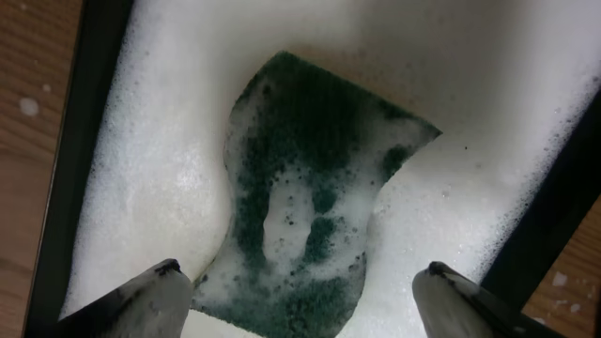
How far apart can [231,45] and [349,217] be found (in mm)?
84

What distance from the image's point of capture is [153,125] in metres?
0.14

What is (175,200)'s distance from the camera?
0.15m

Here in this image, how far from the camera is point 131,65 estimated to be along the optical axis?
0.13 metres

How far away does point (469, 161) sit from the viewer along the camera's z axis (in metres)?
0.14

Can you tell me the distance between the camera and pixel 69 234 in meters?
0.16

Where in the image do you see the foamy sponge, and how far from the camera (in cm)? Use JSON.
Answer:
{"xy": [300, 216], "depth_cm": 11.5}

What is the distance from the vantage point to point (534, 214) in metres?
0.15

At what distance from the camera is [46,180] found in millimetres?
154

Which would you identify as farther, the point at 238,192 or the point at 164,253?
the point at 164,253

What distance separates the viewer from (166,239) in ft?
0.50

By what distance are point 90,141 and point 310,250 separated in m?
0.12

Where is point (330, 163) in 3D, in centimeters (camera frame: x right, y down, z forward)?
(1.0, -0.2, 11.1)

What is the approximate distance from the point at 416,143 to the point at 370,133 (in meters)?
0.02

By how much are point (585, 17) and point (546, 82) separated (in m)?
0.03

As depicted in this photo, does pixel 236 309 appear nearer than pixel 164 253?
Yes

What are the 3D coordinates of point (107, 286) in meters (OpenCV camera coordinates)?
(-0.107, 0.064, 0.165)
